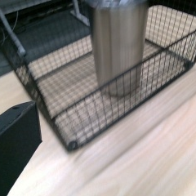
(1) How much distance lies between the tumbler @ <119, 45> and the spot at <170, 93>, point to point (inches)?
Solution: around 5.7 inches
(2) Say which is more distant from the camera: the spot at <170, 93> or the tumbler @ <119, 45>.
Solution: the spot at <170, 93>
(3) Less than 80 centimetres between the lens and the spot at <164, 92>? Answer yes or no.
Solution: yes
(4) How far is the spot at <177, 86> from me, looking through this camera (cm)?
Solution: around 34.4 centimetres
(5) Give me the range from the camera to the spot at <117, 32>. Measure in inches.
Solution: around 10.0 inches
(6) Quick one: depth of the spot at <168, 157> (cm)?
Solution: around 25.3 centimetres
